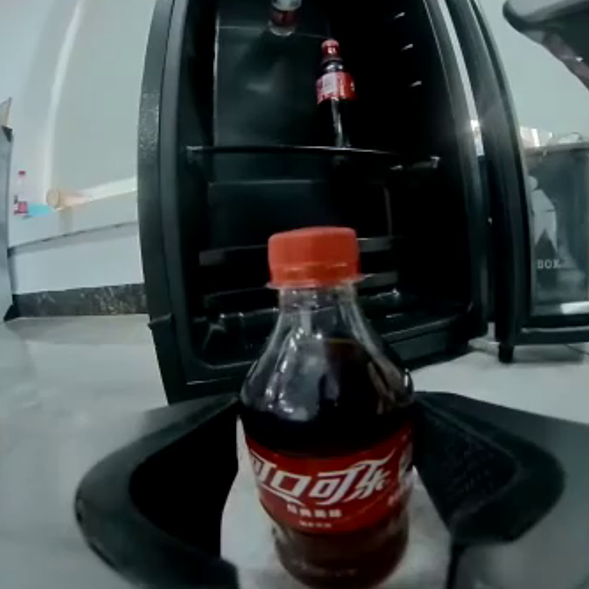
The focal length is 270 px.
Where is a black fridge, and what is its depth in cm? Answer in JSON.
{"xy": [429, 138], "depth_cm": 35.4}
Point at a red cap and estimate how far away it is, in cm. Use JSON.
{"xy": [307, 258], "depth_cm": 9.9}
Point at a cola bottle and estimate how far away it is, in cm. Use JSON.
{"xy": [339, 383], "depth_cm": 9.2}
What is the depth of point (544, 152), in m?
0.348
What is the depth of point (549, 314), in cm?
25.1
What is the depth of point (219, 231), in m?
0.377
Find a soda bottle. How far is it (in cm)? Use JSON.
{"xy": [335, 90], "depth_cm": 37.7}
